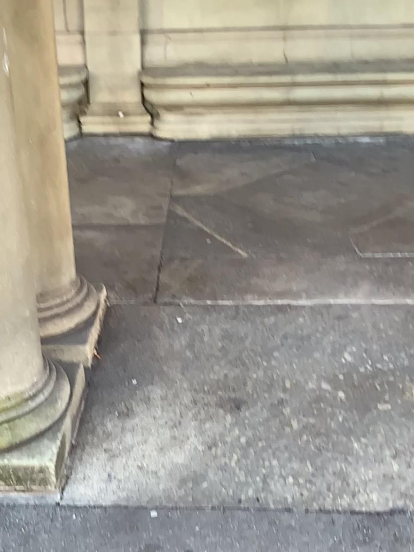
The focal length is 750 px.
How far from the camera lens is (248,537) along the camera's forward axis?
2.02 metres

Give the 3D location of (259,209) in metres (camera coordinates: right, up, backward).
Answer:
(0.31, 0.39, -4.46)

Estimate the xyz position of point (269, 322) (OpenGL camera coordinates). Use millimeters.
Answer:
(262, -194, -3140)

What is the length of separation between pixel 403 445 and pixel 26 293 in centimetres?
128

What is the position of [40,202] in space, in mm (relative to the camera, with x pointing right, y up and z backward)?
(-533, 237, -2383)

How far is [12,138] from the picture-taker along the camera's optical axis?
2.01m

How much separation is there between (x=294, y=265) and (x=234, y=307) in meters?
0.54

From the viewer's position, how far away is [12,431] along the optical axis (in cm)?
217

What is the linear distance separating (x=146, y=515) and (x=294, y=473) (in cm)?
48

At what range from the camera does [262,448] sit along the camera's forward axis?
238 cm

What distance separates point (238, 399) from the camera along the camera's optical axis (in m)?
2.62

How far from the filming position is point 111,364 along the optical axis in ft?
9.25

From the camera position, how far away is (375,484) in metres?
2.23

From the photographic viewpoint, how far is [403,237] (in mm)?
4043

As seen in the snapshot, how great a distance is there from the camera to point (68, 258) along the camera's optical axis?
9.32 ft
